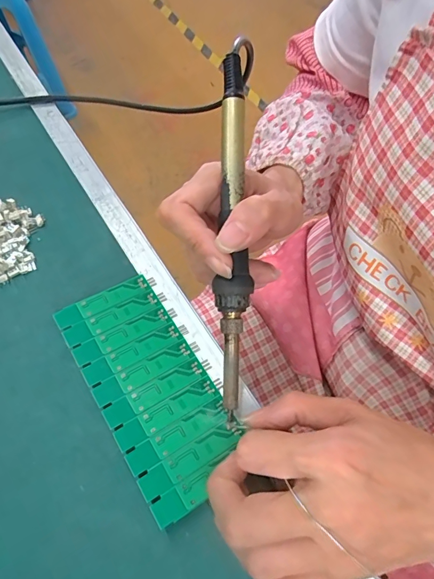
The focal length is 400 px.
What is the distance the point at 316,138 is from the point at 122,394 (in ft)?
0.743

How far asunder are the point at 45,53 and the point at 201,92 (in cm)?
60.8

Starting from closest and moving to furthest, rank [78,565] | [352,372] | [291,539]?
[291,539]
[78,565]
[352,372]

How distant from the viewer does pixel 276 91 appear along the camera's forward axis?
233.6cm

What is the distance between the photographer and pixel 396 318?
0.973 ft

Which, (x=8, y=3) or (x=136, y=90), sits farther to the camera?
(x=136, y=90)

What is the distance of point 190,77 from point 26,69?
59.85 inches

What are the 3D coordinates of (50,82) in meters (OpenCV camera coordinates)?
(-0.596, -0.744, 1.452)

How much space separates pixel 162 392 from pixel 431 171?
19.6 centimetres

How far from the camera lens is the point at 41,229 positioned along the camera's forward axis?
0.969 ft

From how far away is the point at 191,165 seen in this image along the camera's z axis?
145.0 centimetres

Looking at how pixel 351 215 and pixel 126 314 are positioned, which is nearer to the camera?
pixel 126 314

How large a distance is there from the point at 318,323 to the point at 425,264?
0.171 m

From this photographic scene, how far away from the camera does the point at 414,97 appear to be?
23.6cm

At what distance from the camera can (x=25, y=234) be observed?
290 millimetres

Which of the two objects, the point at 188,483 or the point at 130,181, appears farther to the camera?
the point at 130,181

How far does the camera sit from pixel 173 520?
0.657 ft

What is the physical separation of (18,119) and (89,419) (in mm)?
273

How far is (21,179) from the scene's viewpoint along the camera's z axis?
0.316 metres

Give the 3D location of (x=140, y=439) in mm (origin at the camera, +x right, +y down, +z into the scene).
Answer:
(-41, 81, 218)

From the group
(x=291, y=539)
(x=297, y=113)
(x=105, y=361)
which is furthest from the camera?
(x=297, y=113)

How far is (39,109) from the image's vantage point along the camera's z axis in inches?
14.06

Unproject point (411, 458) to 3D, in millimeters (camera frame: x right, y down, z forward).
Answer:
(91, 79, 189)
